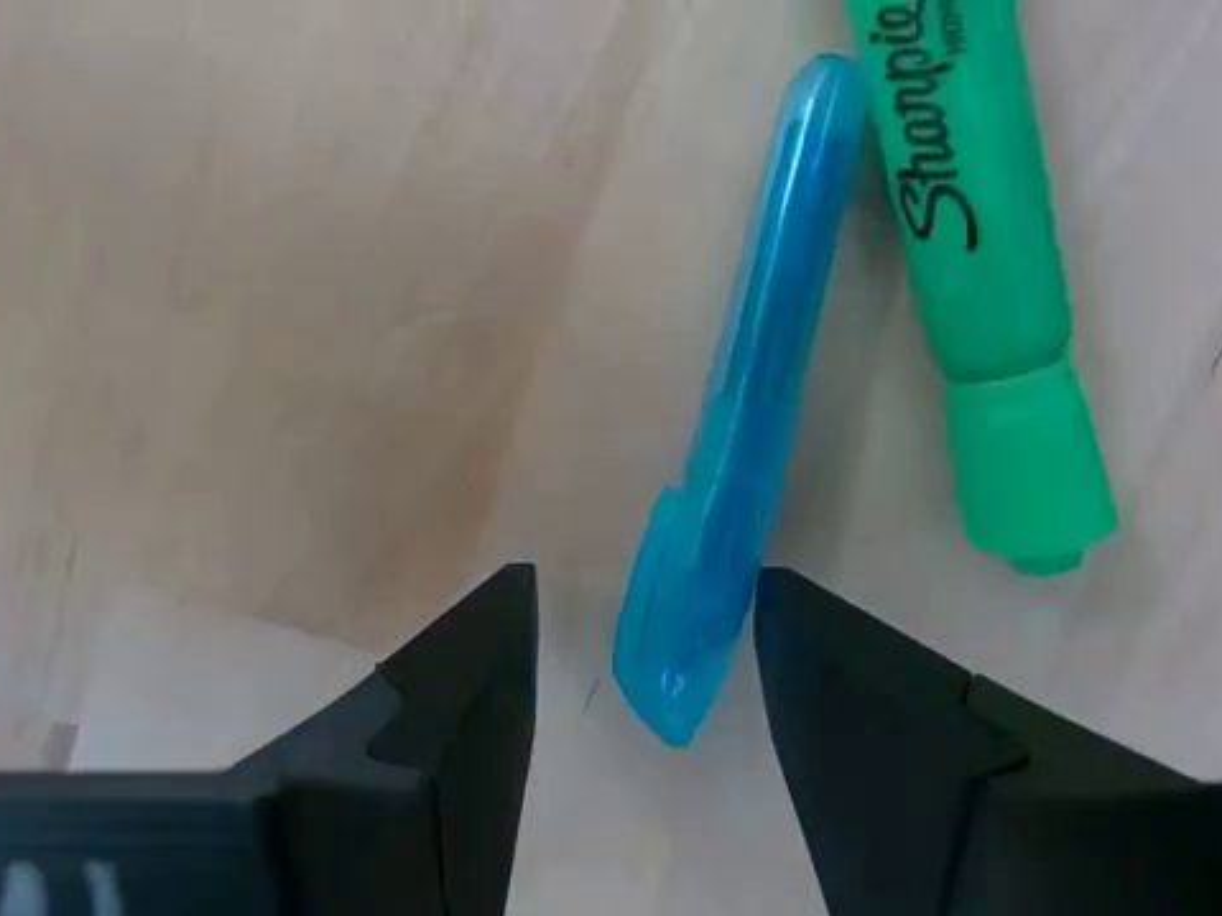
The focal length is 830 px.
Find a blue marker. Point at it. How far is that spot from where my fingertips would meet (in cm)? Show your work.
Where the fingertips would meet: at (661, 612), depth ≈ 11.0 cm
Blue marker: at (728, 521), depth ≈ 10.6 cm
Ahead = object depth - fingertip depth = 10.6 - 11.0 = -0.4 cm
Right of the fingertips ≈ 0.8 cm
Down from the fingertips ≈ -1.2 cm
Total distance = √(ahead² + right² + down²) = √((-0.4)² + 0.8² + (-1.2)²) = 1.5 cm
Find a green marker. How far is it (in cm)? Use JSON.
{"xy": [983, 281], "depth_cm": 9.7}
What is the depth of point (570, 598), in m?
0.12
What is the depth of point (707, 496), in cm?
10.6
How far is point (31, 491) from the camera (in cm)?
10.9
